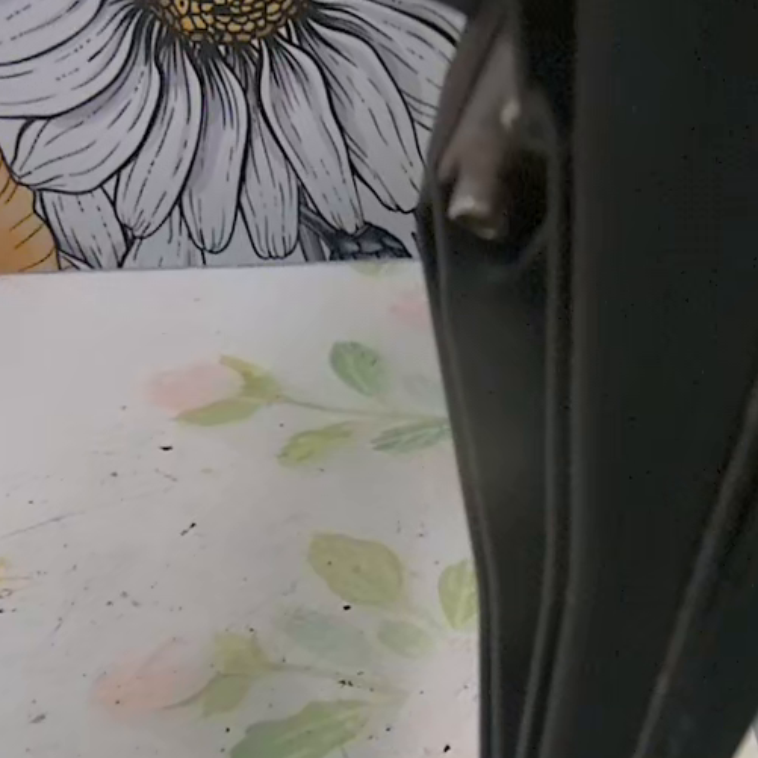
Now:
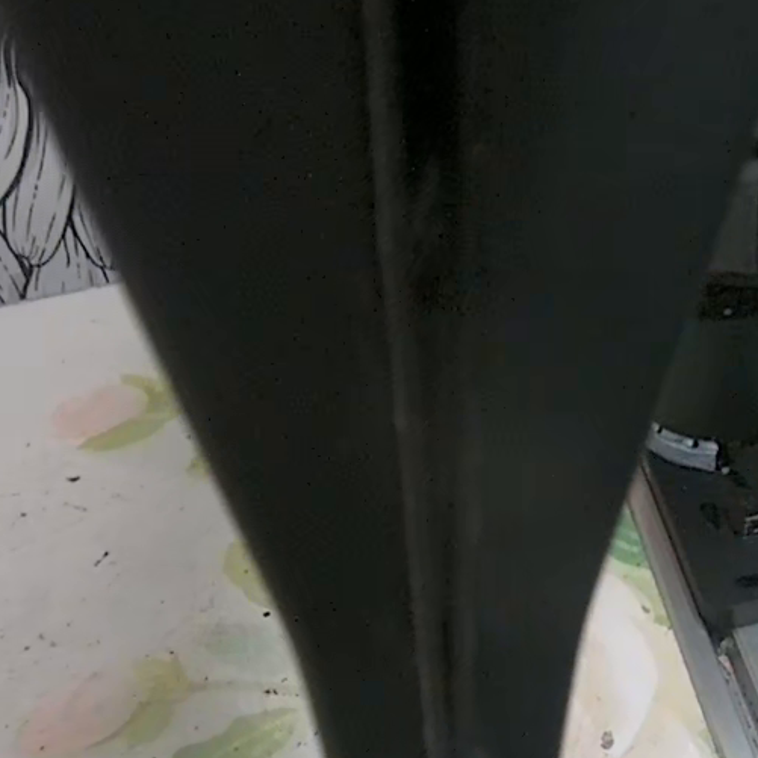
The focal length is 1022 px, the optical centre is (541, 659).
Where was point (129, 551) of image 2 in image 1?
[216, 526]
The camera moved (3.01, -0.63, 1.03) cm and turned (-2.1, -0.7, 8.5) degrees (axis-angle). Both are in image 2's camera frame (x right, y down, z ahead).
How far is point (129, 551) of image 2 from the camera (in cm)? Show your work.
Match in image 1: (216, 526)
Lens distortion: small, but non-square pixels can throw off triangulation
Estimated depth ~ 41.8 cm
